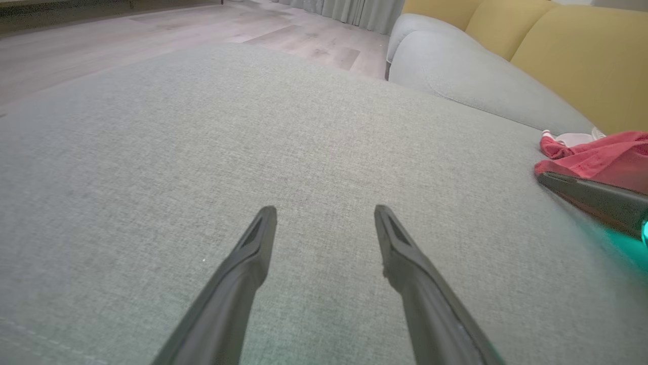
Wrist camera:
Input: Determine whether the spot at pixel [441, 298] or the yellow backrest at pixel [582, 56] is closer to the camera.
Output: spot at pixel [441, 298]
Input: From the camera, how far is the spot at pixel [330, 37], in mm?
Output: 2278
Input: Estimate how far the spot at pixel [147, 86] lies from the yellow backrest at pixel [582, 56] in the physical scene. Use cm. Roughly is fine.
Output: 135
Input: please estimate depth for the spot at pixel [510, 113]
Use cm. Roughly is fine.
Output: 56
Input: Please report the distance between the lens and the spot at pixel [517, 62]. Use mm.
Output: 1267
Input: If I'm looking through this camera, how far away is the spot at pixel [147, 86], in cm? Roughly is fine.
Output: 24
